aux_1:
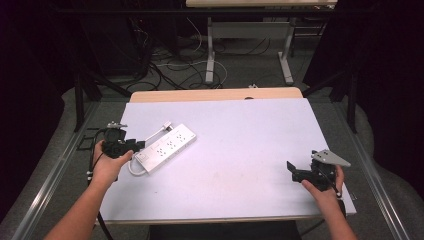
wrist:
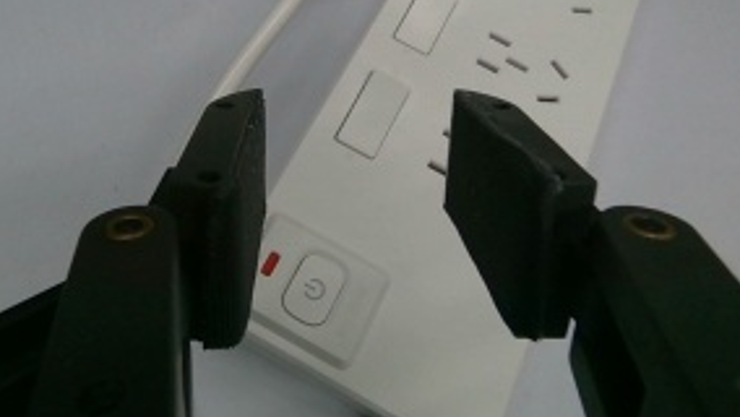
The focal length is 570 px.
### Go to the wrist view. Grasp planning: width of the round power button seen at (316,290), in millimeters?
Approx. 13 mm

